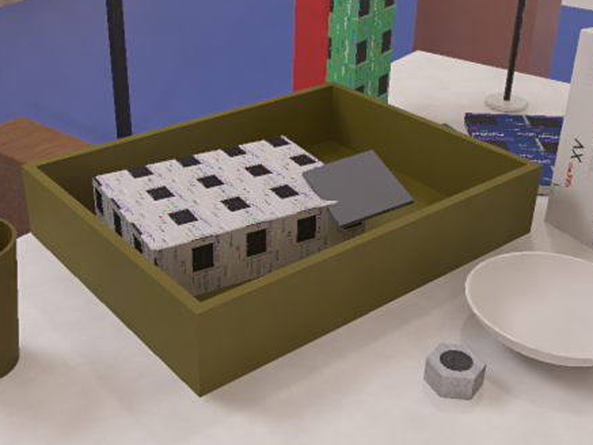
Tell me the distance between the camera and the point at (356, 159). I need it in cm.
Depth: 77.8 centimeters.
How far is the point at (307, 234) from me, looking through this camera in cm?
That's 73.4 centimeters.
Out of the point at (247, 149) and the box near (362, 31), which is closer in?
the point at (247, 149)
